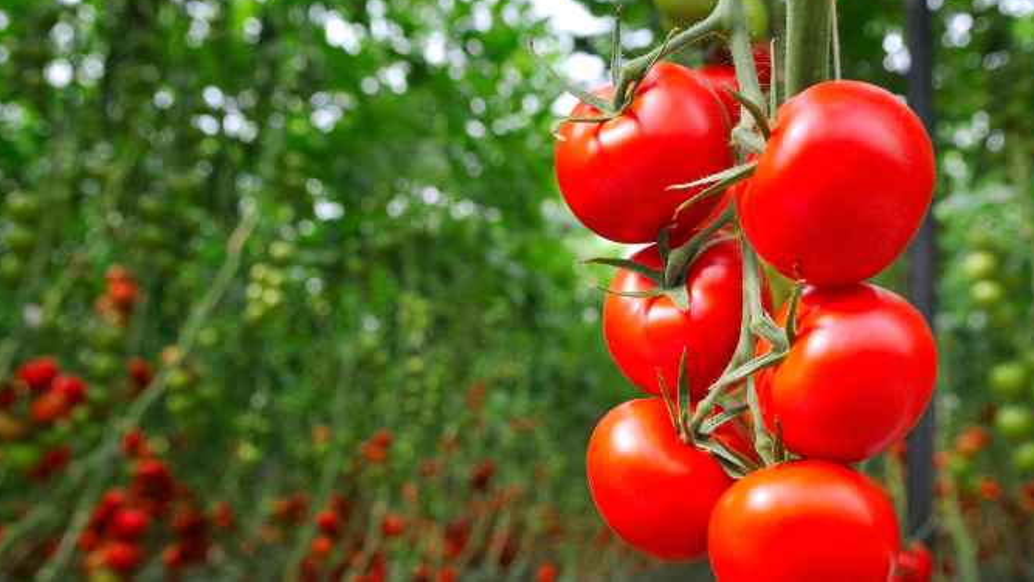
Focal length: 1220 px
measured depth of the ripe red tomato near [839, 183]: 0.448 metres.
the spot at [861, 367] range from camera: 0.450 metres.
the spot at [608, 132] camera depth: 0.507 metres.
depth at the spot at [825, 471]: 0.443 metres.
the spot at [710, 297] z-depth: 0.498 metres.
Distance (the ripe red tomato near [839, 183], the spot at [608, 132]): 0.104 metres.
